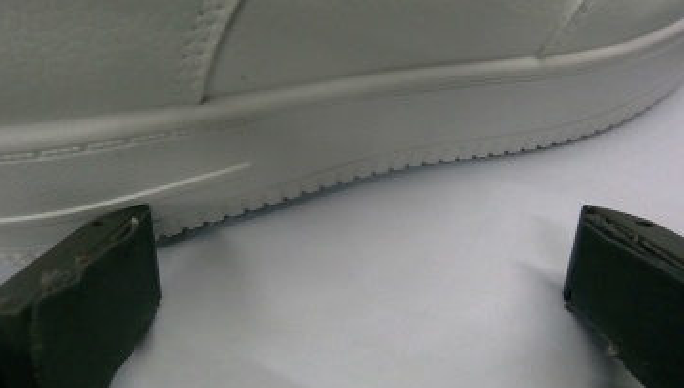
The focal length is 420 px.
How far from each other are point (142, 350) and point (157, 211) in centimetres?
3.2

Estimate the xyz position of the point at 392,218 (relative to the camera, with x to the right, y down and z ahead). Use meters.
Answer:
(0.013, 0.007, 0.112)

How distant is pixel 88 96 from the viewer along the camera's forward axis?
0.216ft

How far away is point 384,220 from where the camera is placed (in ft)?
0.367

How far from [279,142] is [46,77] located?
4.3cm

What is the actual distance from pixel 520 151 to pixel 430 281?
55mm

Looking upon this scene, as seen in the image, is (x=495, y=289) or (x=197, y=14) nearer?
(x=197, y=14)

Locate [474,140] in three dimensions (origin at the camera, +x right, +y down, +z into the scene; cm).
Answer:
(3.6, -1.5, 11.5)

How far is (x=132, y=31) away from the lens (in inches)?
2.37

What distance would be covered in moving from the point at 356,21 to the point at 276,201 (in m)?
0.049

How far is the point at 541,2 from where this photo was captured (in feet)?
0.281

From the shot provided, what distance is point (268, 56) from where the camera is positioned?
7.2 centimetres

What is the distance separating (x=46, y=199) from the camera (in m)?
0.069

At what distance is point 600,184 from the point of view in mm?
122

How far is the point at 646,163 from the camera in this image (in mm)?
127

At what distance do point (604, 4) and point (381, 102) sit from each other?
0.053 meters

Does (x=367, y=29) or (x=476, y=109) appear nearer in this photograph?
(x=367, y=29)

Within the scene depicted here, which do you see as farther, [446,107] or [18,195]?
[446,107]

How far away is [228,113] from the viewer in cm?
7.8

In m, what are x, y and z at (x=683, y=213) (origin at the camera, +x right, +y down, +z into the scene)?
(0.093, 0.005, 0.116)

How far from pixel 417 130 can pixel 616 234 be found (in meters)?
0.048
